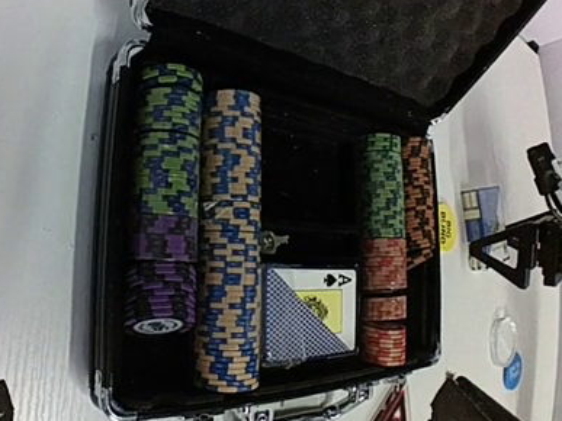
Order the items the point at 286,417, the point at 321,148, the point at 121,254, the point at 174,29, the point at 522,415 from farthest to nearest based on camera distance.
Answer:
the point at 522,415, the point at 321,148, the point at 286,417, the point at 174,29, the point at 121,254

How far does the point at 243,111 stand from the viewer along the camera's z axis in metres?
0.29

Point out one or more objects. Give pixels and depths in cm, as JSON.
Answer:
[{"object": "case", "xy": [115, 402], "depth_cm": 22.9}]

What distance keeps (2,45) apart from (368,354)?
32.3 centimetres

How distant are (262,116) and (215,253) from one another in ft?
0.36

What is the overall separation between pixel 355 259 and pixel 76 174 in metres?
0.21

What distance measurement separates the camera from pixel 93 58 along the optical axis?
0.28m

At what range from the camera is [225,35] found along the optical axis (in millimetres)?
292

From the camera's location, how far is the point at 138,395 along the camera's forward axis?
237 millimetres

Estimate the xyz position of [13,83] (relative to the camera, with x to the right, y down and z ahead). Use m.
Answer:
(-0.149, -0.070, 0.242)

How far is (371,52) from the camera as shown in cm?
35.5

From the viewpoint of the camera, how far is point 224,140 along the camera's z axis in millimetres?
281

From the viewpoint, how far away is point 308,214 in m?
0.36

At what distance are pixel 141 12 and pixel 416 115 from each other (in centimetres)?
25.9

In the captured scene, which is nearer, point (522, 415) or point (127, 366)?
point (127, 366)

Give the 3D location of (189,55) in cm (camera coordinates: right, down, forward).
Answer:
(-5.3, -9.0, 27.5)

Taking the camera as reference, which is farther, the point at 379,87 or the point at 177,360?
the point at 379,87

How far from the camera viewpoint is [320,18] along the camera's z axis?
312 mm
